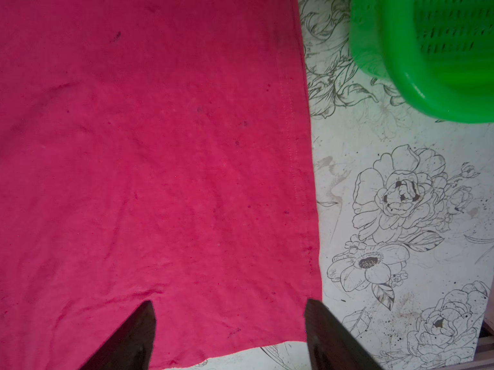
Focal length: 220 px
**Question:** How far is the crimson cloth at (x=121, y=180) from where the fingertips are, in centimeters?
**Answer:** 17.0

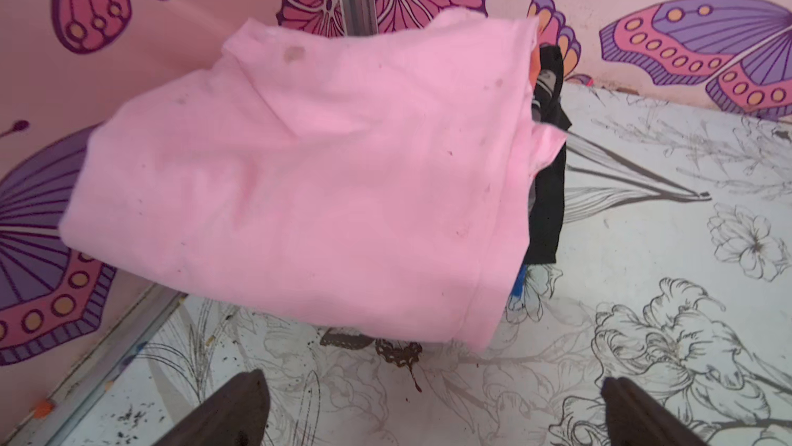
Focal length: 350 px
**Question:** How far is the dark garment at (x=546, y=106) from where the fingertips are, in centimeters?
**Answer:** 22.3

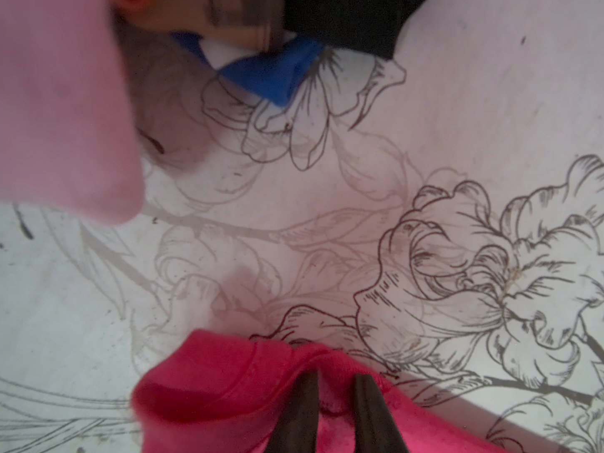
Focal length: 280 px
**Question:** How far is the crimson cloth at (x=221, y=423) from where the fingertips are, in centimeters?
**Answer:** 3.7

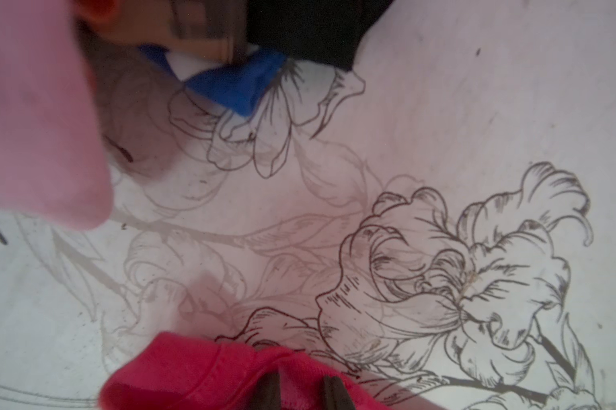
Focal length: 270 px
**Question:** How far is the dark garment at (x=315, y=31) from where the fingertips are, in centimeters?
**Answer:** 10.3

